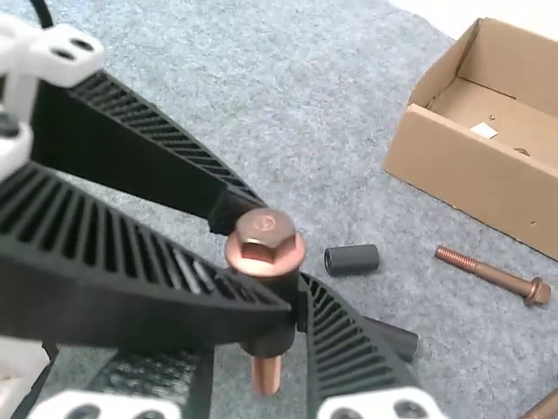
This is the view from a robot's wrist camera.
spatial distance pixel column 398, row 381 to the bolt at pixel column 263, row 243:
4 cm
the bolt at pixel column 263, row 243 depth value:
10 cm
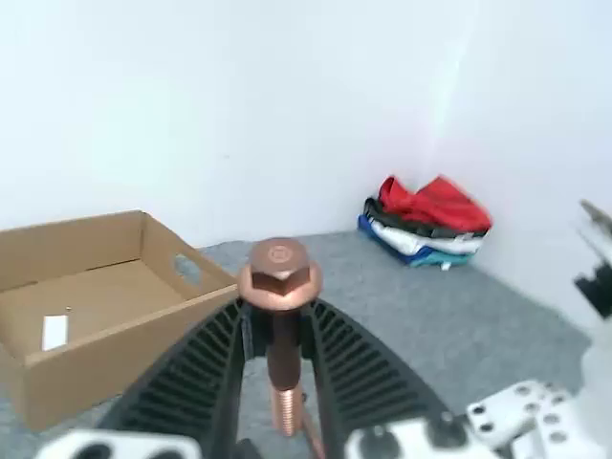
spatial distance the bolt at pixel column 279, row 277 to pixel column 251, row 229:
59 cm
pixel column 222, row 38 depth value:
54 cm
